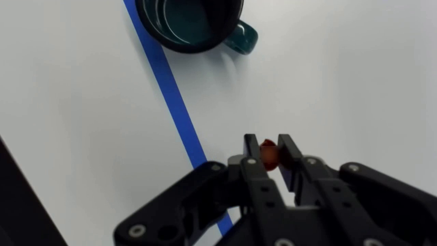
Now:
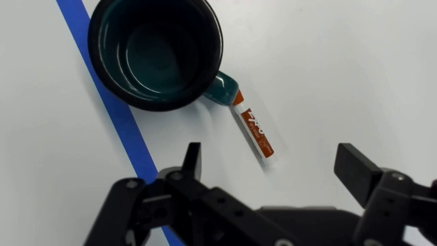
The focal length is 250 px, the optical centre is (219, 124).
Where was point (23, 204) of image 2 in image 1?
[83, 132]
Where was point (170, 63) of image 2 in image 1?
[201, 16]
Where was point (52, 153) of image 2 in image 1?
[104, 92]
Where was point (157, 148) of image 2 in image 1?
[187, 93]
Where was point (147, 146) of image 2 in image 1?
[179, 90]
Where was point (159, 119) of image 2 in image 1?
[190, 67]
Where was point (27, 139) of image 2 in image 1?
[86, 80]
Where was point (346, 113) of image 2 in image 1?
[365, 69]
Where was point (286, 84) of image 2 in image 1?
[308, 39]
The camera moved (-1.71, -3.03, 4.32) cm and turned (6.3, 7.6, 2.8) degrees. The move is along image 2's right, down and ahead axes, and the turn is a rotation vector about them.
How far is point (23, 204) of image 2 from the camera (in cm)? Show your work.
Match in image 1: (83, 132)
Lens distortion: small
Corrected for the turn = (83, 132) rotated by (-6.3, -7.6, -2.8) degrees = (36, 170)
Disparity in y = 170 - 204 = -34 px
Pixels from centre = 170 - 124 = 46 px
Depth = (focal length × move down - pixels from centre × move ahead) / disparity = (250 × (-3.03) - 46 × 4.32) / (-34) = (-757.5 - 198.72) / (-34) = -956.22 / (-34) = 28.1 cm
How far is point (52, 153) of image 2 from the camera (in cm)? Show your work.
Match in image 1: (104, 92)
Lens distortion: small
Corrected for the turn = (104, 92) rotated by (-6.3, -7.6, -2.8) degrees = (61, 125)
Disparity in y = 125 - 153 = -28 px
Pixels from centre = 125 - 124 = 1 px
Depth = (focal length × move down - pixels from centre × move ahead) / disparity = (250 × (-3.03) - 1 × 4.32) / (-28) = (-757.5 - 4.32) / (-28) = -761.82 / (-28) = 27.2 cm
